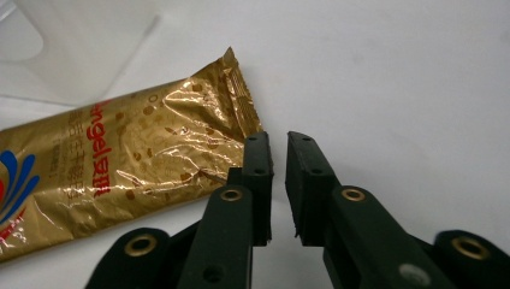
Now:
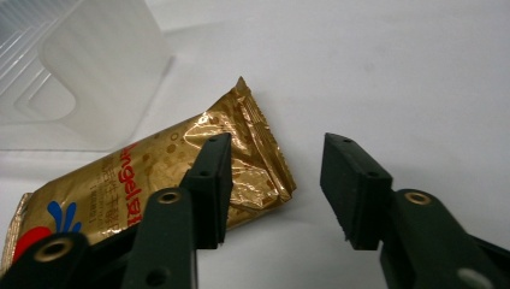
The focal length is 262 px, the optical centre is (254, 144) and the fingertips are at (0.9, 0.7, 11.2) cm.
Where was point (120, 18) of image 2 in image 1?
out of view
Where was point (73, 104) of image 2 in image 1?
[41, 47]
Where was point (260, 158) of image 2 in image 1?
[240, 132]
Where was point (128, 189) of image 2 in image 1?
[96, 147]
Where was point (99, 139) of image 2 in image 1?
[67, 91]
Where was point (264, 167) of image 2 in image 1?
[243, 142]
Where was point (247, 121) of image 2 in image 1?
[231, 93]
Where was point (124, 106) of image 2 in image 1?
[99, 60]
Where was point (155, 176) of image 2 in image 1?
[128, 137]
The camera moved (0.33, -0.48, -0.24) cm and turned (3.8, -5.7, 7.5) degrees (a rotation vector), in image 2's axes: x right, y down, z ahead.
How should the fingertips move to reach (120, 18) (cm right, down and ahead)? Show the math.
In image 1: out of view, so can't triangulate
Estimated depth ~ 20.1 cm
Right of the camera = (x - centre x) * depth / focal length = (120 - 254) * 20.1 / 262 = -10.3 cm
Down from the camera = (y - centre y) * depth / focal length = (18 - 144) * 20.1 / 262 = -9.7 cm
Offset = (right, down, depth) - fingertips = (-10.3, -9.7, 20.1) - (0.9, 0.7, 11.2) = (-11.2, -10.4, 8.9) cm
Would the fingertips close on that exact spot? no
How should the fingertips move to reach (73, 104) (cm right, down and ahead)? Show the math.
In image 1: (41, 47)
Lens distortion: small
With the camera's turn undone = (41, 47) rotated by (-3.8, 5.7, -7.5) degrees = (76, 97)
Disparity in y = 97 - 104 = -7 px, too small to triangulate
Estimated depth ~ 19.2 cm
Right of the camera ~ -13.4 cm
Down from the camera ~ -3.0 cm
Offset = (right, down, depth) - fingertips = (-13.4, -3.0, 19.2) - (0.9, 0.7, 11.2) = (-14.3, -3.7, 8.0) cm
Would the fingertips close on that exact spot? no
